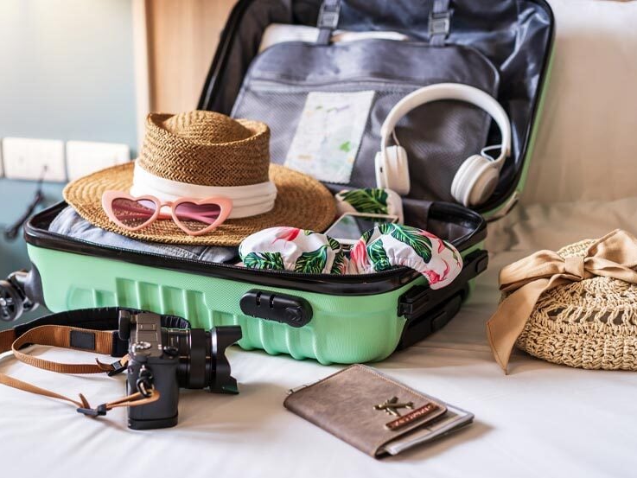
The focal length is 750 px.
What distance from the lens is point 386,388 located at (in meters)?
0.75

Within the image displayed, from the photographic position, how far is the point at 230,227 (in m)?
0.92

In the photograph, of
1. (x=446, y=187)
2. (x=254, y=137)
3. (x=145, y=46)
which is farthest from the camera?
(x=145, y=46)

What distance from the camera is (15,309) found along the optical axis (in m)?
1.00

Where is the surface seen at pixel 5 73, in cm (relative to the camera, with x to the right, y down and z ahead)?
(-67, -35, 161)

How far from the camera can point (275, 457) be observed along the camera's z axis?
0.65 metres

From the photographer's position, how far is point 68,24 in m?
1.55

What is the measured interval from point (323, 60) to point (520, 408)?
2.44 ft

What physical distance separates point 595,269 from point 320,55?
2.10 ft

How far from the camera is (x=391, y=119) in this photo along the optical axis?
3.65 ft

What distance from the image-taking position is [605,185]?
48.1 inches

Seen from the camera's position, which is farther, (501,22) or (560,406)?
(501,22)

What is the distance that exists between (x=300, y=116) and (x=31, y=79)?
0.70 meters

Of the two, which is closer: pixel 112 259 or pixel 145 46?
pixel 112 259

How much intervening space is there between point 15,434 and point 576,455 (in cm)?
49

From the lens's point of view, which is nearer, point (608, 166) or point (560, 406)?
point (560, 406)

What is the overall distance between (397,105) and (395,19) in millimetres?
265

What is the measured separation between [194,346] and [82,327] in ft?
0.63

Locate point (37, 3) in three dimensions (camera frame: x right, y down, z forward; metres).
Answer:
(-0.58, -0.49, 1.56)

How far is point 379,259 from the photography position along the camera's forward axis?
80 centimetres

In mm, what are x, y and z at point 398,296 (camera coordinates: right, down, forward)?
(86, 61, 804)

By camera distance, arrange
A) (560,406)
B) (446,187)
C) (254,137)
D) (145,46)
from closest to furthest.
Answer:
(560,406), (254,137), (446,187), (145,46)

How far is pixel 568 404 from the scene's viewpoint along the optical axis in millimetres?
745
